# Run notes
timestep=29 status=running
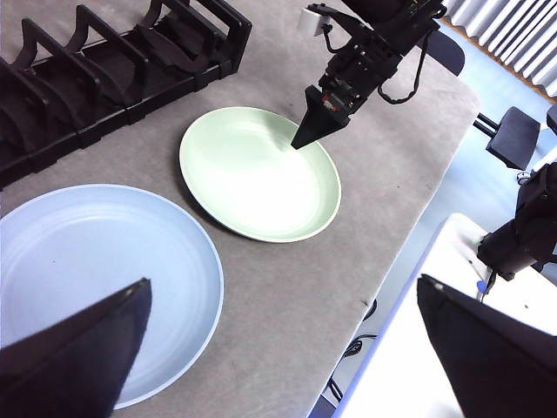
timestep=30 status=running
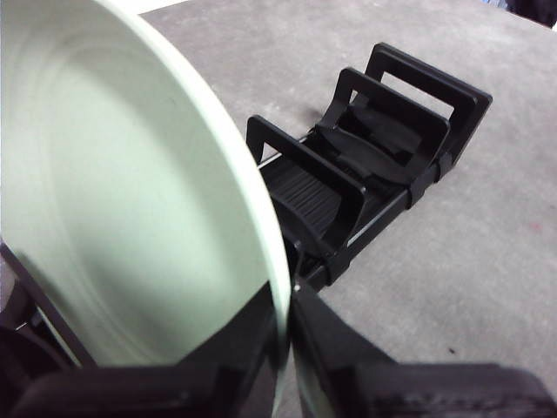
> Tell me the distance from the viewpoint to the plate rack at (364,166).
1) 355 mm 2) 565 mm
1
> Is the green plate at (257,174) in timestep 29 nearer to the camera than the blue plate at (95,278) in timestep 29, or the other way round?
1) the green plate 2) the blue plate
2
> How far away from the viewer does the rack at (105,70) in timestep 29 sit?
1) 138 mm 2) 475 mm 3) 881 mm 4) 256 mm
2
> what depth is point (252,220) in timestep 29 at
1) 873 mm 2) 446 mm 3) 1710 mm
2
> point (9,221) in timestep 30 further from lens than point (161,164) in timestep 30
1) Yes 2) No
1
